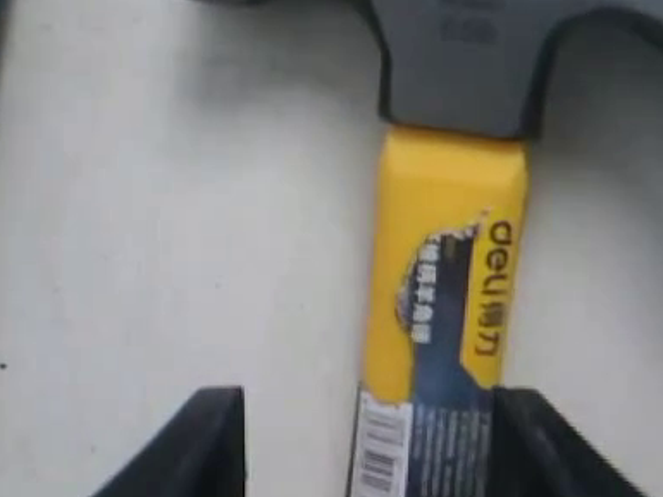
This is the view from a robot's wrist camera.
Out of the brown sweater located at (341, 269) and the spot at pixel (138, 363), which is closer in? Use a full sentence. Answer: I can't spot any brown sweater.
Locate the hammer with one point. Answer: (448, 270)
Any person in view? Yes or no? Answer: no
